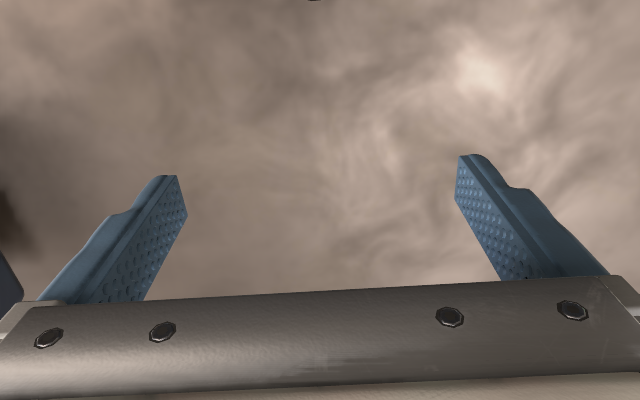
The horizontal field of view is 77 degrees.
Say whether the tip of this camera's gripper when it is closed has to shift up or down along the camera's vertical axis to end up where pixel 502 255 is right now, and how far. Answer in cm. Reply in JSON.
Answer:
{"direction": "down", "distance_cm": 2.2}

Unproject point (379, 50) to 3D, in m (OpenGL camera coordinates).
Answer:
(0.033, 0.083, -0.223)

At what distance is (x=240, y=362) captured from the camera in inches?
2.54

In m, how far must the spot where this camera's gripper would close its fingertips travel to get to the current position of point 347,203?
0.11

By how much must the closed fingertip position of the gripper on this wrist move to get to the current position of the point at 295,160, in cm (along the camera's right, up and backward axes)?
(-1.5, 2.0, -9.3)

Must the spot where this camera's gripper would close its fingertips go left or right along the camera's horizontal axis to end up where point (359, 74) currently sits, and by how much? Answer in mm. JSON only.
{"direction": "right", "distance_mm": 23}

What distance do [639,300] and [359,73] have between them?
0.584ft

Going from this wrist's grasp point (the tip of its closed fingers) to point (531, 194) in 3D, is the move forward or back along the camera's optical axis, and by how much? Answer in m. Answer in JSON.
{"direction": "back", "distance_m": 0.038}

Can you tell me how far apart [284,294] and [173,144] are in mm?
200

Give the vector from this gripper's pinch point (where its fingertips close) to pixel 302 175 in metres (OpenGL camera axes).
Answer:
(-0.010, 0.011, -0.098)

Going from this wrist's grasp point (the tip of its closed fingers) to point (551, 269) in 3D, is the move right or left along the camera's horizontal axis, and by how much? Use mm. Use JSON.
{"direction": "right", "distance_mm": 57}

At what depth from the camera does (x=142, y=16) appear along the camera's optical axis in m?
0.21

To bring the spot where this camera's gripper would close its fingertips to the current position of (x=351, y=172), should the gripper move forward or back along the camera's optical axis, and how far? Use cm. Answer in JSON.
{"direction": "forward", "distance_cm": 9.7}

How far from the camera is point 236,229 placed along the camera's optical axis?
283 mm

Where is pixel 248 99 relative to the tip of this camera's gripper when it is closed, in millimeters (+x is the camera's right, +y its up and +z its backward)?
(-41, 54, -73)

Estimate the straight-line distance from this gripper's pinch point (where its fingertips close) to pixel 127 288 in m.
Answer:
0.08

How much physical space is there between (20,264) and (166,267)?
0.354ft

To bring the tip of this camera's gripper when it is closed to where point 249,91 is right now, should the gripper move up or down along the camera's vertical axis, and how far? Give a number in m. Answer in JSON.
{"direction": "up", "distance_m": 0.058}

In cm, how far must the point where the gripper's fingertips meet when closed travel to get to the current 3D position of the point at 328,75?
9.3

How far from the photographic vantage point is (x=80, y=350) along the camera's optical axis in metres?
0.07
